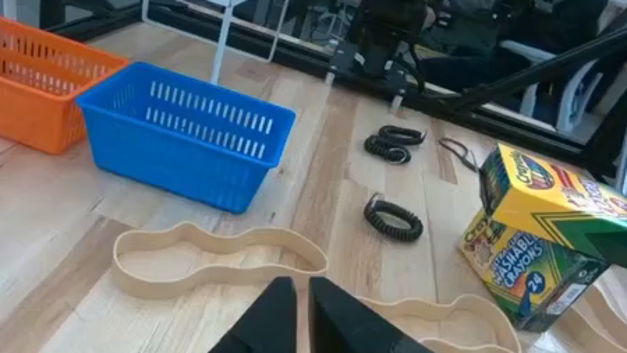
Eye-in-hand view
Lining my fingers up with the box near (558, 228) takes a sideways move of eighteen centimetres right.
The camera's distance to the box near (558, 228) comes out to twenty-nine centimetres.
